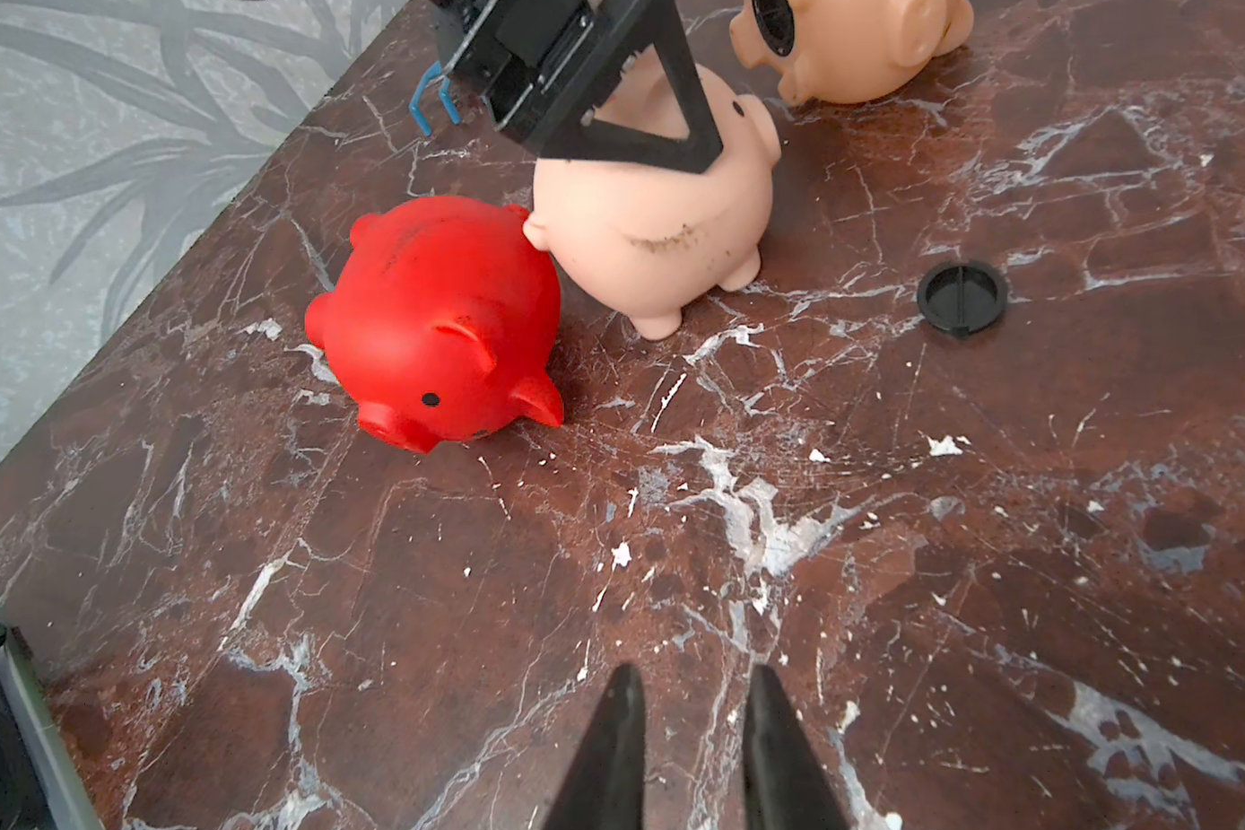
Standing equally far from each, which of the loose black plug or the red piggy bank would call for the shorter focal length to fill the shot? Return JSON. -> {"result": "the red piggy bank"}
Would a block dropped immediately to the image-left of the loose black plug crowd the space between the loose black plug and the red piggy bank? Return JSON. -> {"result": "yes"}
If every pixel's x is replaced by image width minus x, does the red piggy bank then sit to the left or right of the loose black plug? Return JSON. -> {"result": "right"}
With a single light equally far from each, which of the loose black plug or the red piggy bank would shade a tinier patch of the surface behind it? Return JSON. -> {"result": "the loose black plug"}
